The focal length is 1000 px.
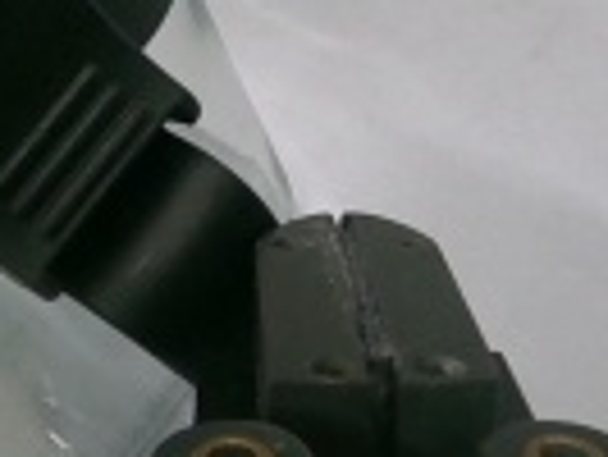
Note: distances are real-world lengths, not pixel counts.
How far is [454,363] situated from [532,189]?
0.330 ft

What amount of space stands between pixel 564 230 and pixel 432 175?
2.5cm

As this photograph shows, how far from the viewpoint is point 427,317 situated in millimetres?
80

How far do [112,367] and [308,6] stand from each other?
0.082 m

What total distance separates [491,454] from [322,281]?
0.024m

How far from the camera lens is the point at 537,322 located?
15.8cm

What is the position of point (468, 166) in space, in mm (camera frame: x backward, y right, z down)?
(-173, 28, -11)

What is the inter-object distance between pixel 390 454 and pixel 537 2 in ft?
0.435

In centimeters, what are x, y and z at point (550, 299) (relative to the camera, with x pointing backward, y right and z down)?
(-15.9, 3.9, 1.1)

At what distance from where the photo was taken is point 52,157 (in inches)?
3.52

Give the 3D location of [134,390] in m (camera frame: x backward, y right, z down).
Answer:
(-0.164, -0.028, 0.027)

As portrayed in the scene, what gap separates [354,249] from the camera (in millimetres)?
91

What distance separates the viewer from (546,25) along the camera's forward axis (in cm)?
18.3

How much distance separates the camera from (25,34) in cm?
9.0

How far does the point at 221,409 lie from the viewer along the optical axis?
87 millimetres

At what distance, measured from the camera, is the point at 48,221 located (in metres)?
0.089

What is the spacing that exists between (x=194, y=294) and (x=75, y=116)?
0.065 ft

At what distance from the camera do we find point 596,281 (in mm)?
158
